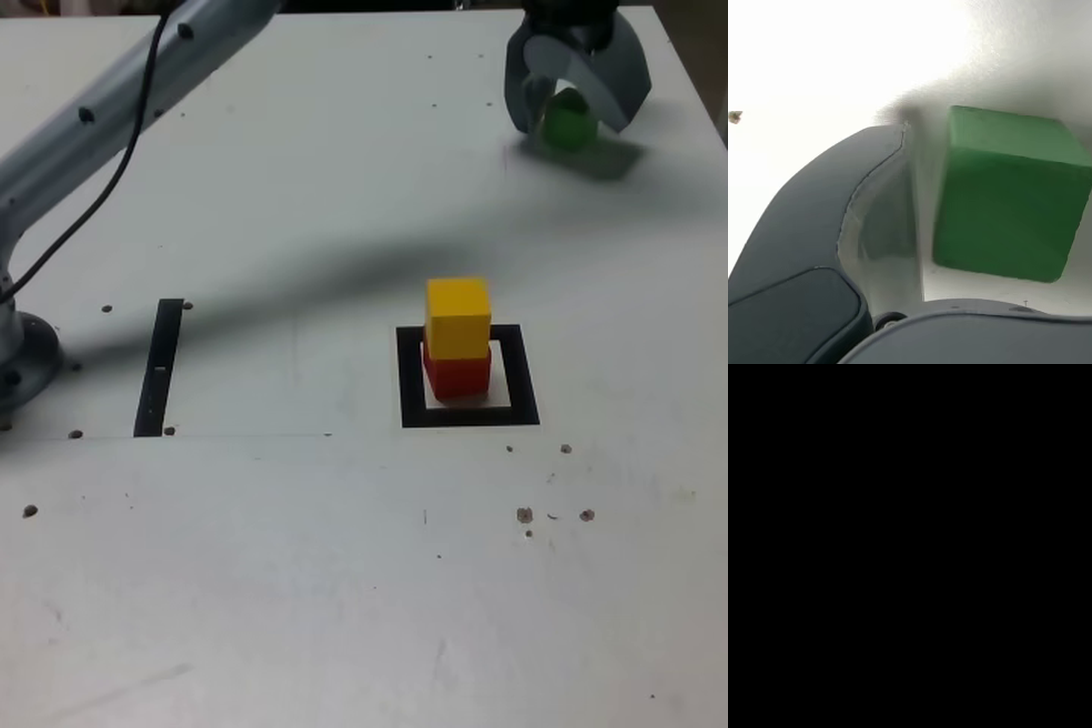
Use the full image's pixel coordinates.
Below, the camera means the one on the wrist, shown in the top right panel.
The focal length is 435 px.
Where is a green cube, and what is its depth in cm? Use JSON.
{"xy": [1012, 195], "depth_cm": 12.2}
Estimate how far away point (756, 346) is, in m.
0.064
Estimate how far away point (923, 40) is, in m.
0.146
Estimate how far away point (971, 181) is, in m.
0.122
